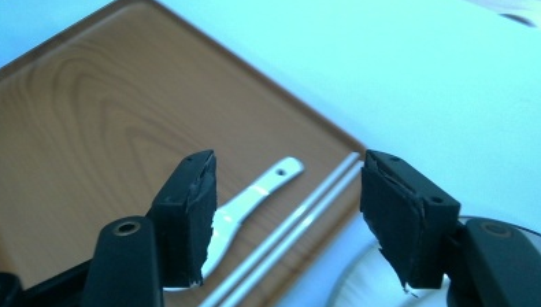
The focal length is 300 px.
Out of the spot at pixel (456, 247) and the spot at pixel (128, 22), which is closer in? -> The spot at pixel (456, 247).
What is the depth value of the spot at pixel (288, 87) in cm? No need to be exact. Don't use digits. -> Twenty-nine centimetres.
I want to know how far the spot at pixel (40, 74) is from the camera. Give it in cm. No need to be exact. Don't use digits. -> Thirty-three centimetres.
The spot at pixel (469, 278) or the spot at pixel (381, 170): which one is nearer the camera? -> The spot at pixel (469, 278).
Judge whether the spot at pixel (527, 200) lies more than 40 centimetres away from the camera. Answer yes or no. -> No.
